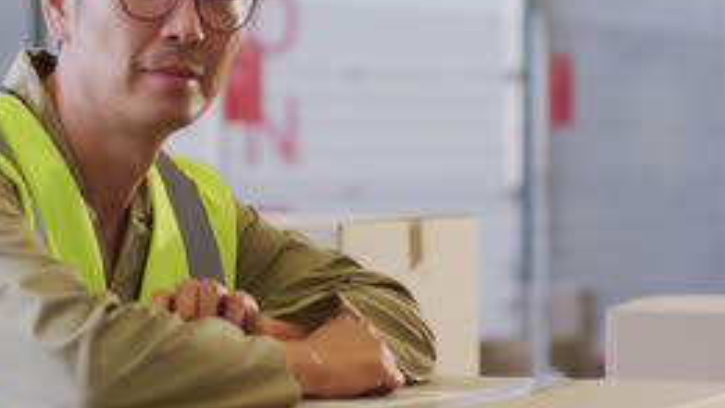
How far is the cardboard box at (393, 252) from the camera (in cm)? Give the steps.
Opposite edges: (267, 219), (477, 219)
Actual size: about 31.3 cm
Size in the image = 477 - 267 = 210 px
Focal length: about 1970 px
Depth = focal length * actual size / size in the image = 1970 * 31.3 / 210 = 293.6 cm
